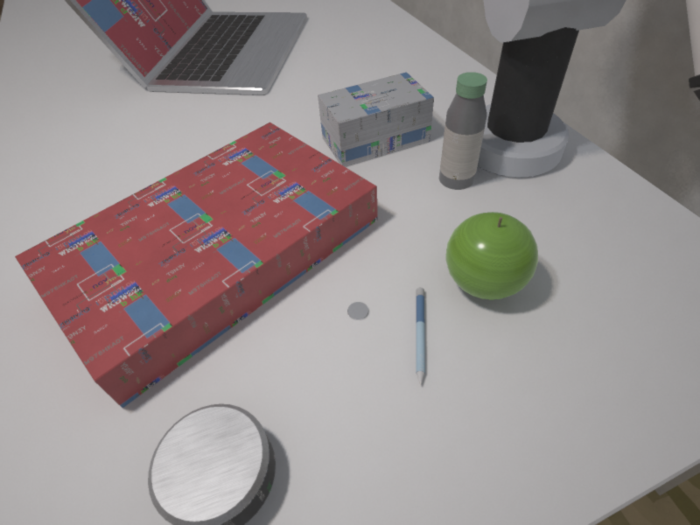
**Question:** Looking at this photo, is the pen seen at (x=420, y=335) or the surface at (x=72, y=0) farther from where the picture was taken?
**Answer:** the surface at (x=72, y=0)

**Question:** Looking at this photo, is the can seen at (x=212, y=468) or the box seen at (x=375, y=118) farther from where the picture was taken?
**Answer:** the box

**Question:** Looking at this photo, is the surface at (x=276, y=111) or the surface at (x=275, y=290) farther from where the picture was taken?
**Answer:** the surface at (x=276, y=111)

